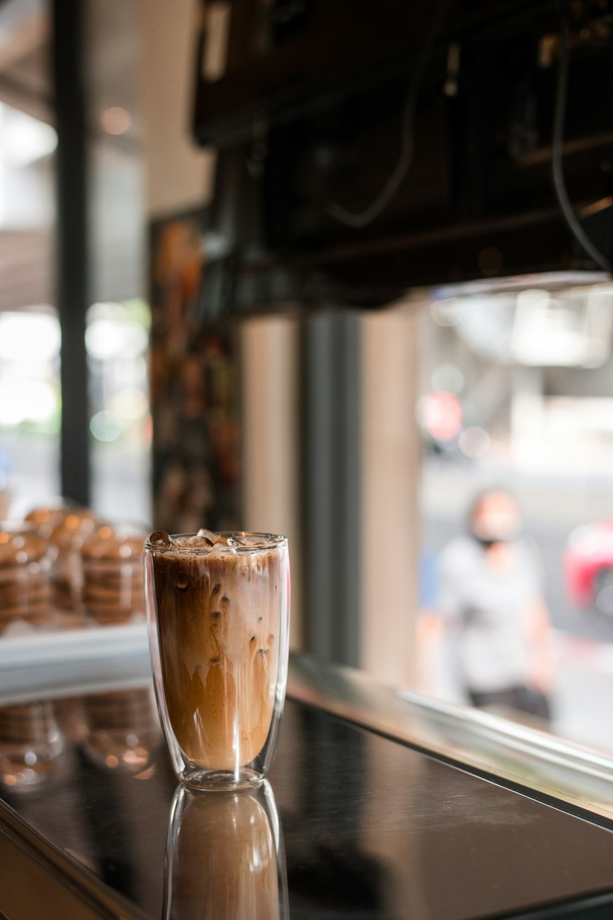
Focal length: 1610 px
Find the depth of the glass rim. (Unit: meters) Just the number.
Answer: 0.92
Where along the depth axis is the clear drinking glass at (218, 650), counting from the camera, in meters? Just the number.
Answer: 0.92
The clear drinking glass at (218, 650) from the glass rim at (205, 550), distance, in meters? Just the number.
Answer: 0.06
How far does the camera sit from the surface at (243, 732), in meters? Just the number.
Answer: 0.92
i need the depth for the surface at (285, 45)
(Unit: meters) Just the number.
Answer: 1.28
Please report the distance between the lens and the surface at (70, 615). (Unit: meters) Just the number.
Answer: 1.17
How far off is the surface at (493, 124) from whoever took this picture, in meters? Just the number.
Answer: 1.17
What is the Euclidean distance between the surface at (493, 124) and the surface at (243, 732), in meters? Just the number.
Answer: 0.50
